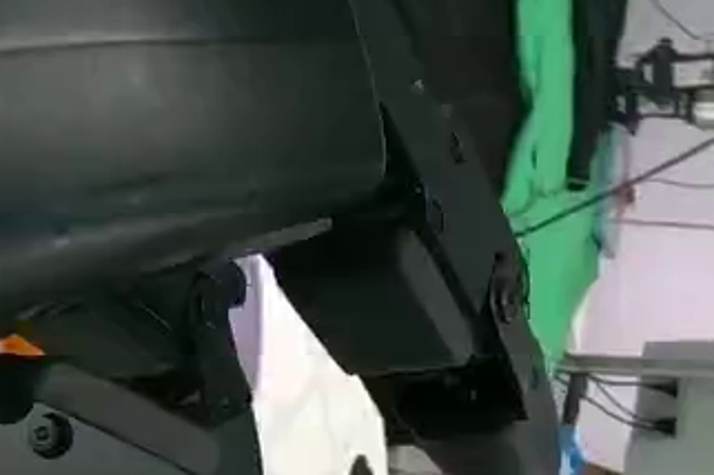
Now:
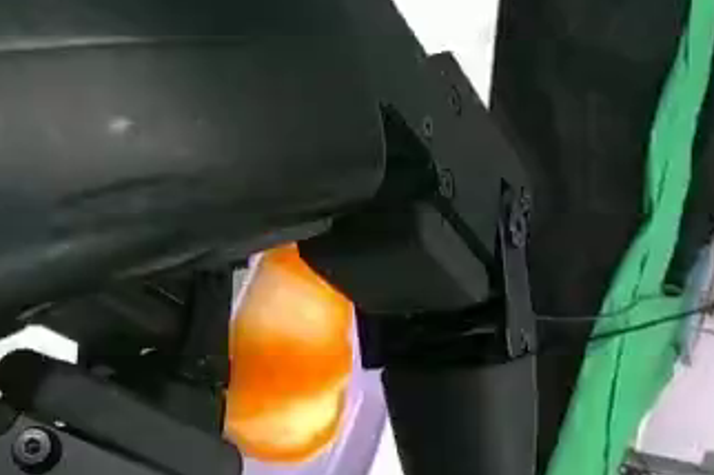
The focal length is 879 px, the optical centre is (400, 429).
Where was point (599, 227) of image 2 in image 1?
[482, 126]
